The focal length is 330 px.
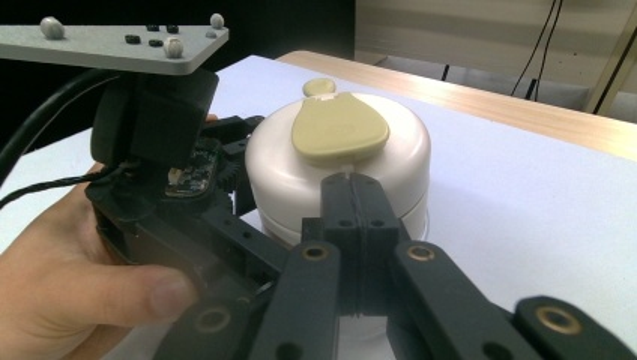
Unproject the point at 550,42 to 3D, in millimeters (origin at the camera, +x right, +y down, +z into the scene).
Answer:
(827, -487, 1152)

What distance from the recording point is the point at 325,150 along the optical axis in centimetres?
9.6

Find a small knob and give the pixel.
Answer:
(320,89)

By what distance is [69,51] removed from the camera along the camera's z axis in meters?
0.09

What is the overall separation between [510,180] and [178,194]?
0.25 meters

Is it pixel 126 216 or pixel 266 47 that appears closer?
pixel 126 216

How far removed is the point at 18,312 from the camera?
4.63 inches

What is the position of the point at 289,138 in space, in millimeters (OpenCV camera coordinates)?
(-11, -15, 119)

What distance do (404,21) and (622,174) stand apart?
1.38 m

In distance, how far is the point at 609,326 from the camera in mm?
173

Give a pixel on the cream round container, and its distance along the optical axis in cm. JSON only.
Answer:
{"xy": [341, 159], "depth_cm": 9.7}

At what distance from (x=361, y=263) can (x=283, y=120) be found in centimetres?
7.7

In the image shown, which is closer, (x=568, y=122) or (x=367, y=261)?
(x=367, y=261)

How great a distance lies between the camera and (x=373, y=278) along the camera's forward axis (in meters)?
0.08

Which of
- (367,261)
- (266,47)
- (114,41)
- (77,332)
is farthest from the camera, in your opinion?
(266,47)

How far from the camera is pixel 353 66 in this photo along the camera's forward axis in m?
0.52

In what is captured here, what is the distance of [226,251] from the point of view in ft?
0.39

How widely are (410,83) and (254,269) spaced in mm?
414

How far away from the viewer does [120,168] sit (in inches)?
5.10
